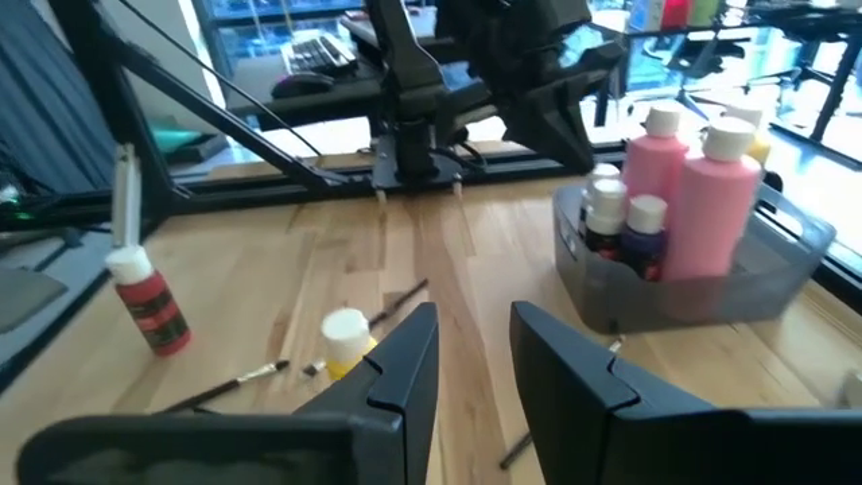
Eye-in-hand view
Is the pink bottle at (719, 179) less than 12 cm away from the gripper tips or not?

No.

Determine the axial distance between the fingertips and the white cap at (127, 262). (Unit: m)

0.216

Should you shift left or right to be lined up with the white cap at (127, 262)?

left

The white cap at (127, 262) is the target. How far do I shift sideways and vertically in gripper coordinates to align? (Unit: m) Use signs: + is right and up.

(-0.256, -0.077)

